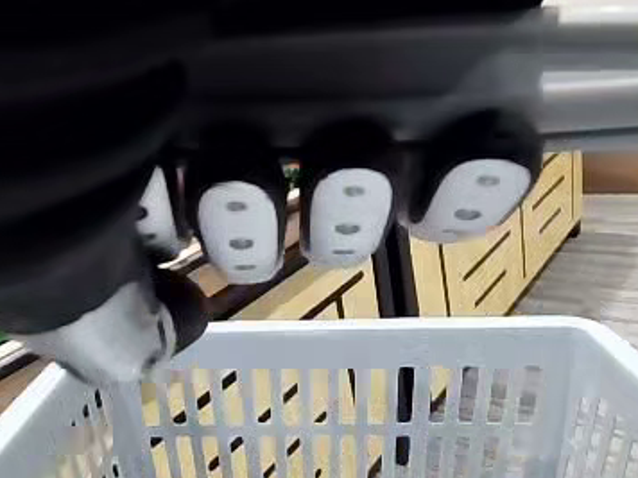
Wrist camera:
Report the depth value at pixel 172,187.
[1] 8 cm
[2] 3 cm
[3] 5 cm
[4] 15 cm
[1] 8 cm

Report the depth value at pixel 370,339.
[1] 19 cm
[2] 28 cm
[2] 28 cm

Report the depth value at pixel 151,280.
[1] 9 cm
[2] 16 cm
[1] 9 cm

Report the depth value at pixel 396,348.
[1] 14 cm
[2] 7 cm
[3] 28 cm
[3] 28 cm

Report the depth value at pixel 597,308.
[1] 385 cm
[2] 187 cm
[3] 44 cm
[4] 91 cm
[2] 187 cm

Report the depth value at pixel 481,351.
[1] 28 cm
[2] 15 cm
[1] 28 cm

